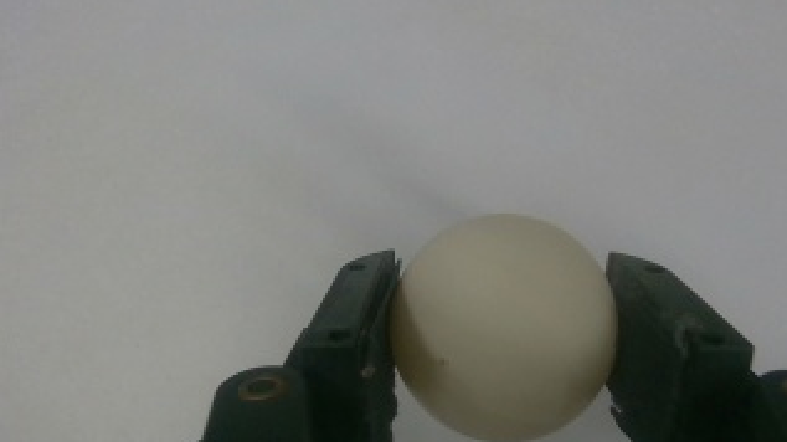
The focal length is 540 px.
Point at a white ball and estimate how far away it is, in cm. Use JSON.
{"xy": [502, 324], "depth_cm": 8.4}
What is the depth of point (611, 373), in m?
0.095
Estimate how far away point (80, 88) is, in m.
0.207
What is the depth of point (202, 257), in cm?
18.5
